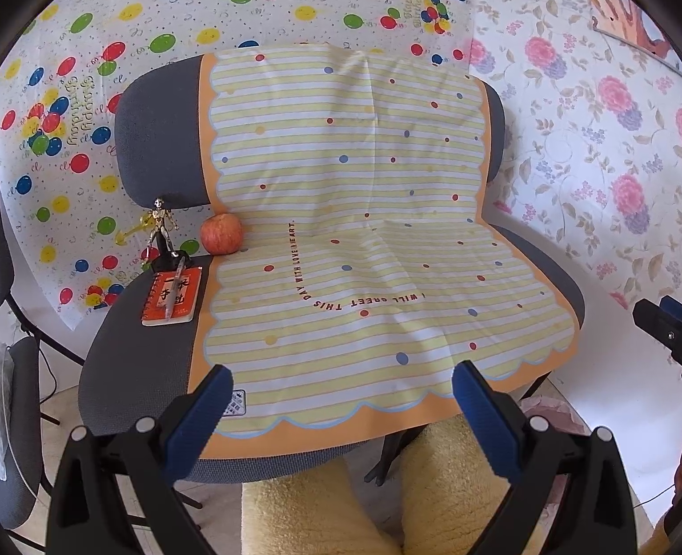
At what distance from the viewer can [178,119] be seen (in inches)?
13.14

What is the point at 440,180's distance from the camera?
53.0 centimetres

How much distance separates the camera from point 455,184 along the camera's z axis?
21.31 inches

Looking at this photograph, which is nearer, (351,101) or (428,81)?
(351,101)

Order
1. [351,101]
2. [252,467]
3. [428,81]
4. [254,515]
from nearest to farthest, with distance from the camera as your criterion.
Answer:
1. [252,467]
2. [254,515]
3. [351,101]
4. [428,81]

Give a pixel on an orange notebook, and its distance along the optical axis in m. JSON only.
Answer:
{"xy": [174, 298], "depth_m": 0.324}

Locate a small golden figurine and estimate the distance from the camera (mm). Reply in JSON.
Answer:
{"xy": [163, 223], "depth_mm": 380}

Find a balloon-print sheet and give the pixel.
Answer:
(75,80)

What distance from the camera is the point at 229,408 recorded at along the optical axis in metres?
0.229

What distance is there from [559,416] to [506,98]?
896mm

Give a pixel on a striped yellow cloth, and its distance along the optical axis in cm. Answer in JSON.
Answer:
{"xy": [351, 240], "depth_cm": 48.5}

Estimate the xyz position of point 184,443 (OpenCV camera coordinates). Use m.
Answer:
(-0.048, 0.050, 0.062)

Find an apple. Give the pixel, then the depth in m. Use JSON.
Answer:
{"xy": [222, 235], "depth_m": 0.410}

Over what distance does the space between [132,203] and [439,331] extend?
63.6cm

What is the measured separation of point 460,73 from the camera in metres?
0.440

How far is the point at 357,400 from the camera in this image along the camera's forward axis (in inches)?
9.55

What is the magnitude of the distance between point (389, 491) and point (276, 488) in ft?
1.352

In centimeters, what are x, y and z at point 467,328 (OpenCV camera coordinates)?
(15.9, 6.3, 31.7)

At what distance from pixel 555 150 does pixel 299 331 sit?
0.827 metres

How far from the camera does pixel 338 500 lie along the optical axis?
272 millimetres

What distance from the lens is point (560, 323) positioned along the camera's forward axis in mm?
332

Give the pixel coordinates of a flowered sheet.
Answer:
(609,160)

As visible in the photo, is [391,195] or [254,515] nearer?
[254,515]
